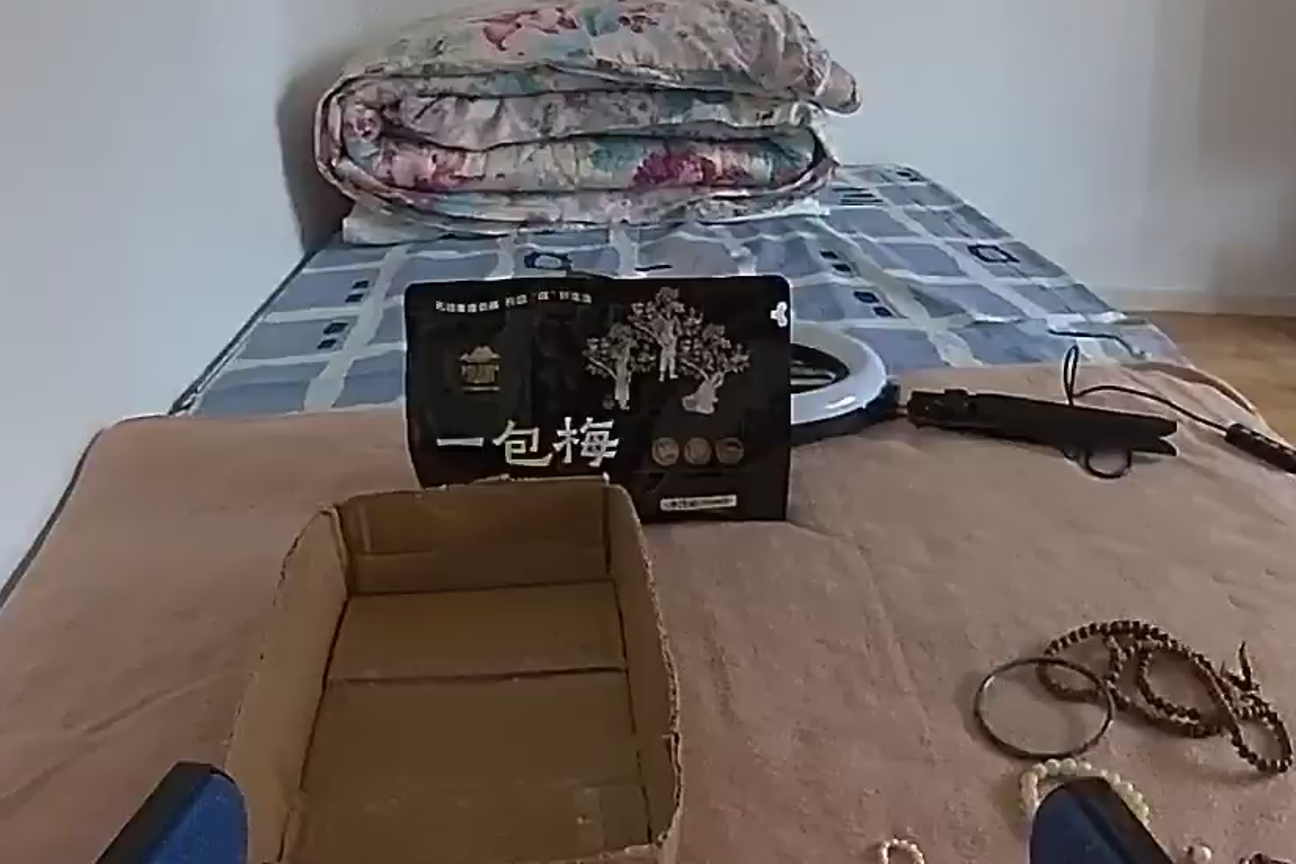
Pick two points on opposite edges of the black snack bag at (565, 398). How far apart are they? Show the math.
True span ≈ 23.2 cm
Endpoints: (408, 398), (789, 398)
Span in pixels = 789 - 408 = 381 px
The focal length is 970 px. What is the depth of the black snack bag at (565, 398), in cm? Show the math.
Depth = focal length × true span / span in pixels = 970 × 23.2 / 381 = 59.1 cm
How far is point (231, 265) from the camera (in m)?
1.02
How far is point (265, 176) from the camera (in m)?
1.13
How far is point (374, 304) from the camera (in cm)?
107.3
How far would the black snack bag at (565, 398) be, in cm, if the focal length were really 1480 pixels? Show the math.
Depth = focal length × true span / span in pixels = 1480 × 23.2 / 381 = 90.1 cm
